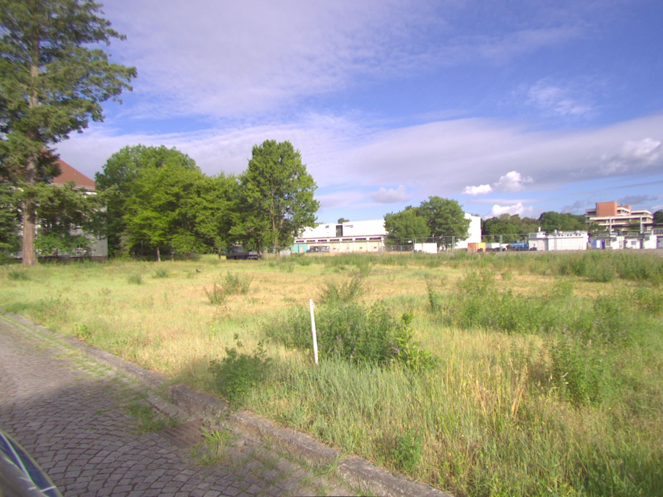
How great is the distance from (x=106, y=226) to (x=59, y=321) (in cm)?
5881

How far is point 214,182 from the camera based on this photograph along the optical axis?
4726 centimetres

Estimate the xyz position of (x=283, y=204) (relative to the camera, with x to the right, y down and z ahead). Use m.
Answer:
(-4.29, -3.80, 37.09)

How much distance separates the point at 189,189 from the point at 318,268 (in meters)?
28.2

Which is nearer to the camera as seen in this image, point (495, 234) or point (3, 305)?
point (3, 305)

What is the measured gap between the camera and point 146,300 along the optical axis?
11957mm

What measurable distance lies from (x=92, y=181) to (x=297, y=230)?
48.1 metres

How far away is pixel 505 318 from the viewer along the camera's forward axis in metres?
6.33

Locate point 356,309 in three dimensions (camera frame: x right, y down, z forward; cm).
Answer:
(53, 125, 864)

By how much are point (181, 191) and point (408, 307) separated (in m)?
42.7

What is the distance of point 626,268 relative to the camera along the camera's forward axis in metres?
13.4

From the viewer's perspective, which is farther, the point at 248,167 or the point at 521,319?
the point at 248,167

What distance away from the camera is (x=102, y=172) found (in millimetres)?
65323

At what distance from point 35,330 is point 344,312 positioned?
248 inches

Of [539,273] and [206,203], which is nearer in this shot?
[539,273]

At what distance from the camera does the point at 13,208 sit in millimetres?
34586

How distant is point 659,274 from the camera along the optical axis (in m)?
11.3

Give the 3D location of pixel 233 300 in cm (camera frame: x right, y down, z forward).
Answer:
(-280, 146, 1194)

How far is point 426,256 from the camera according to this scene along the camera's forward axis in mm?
29176

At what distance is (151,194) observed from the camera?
162 feet

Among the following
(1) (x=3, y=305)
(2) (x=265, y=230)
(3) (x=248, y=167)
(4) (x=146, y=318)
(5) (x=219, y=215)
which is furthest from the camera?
(5) (x=219, y=215)

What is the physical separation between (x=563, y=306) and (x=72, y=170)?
81106 millimetres

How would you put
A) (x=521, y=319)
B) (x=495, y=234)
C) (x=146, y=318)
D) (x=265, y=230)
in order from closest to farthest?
(x=521, y=319), (x=146, y=318), (x=495, y=234), (x=265, y=230)
